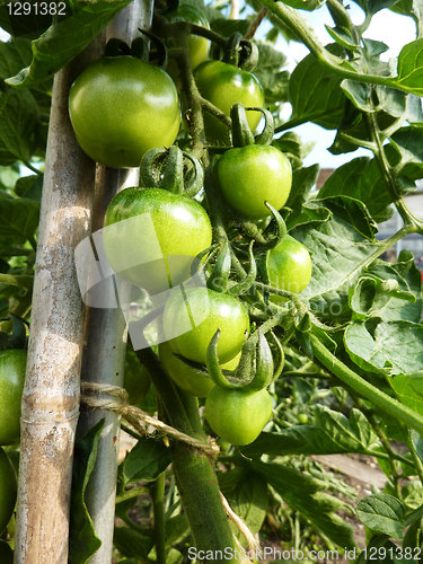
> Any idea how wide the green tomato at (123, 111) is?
5.0 cm
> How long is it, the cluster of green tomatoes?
19.3 cm
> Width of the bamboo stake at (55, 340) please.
2.1 cm
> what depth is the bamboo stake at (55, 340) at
27.1 cm
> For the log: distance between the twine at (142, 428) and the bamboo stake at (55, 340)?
7.7 cm
